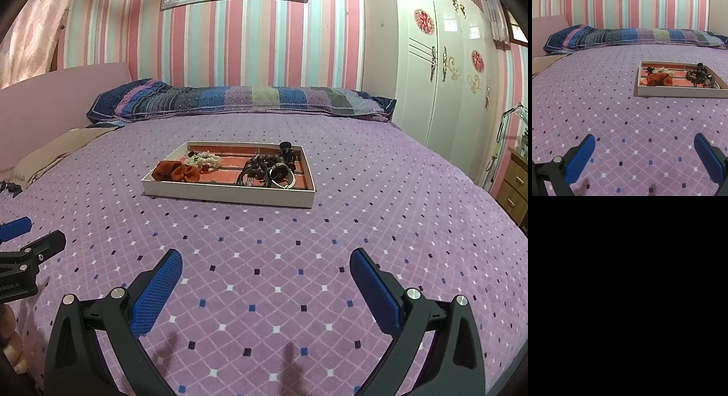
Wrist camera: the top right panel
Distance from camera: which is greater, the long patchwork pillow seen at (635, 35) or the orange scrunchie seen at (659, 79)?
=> I'd go with the long patchwork pillow.
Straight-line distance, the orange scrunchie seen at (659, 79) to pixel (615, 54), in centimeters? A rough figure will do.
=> Roughly 58 cm.
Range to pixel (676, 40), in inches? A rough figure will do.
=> Looks like 42 in.
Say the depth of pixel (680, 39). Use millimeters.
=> Depth: 1056 mm.
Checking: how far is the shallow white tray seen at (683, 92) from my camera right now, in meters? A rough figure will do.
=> The depth is 0.34 m.
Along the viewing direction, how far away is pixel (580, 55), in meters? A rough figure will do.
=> 0.88 m or so.
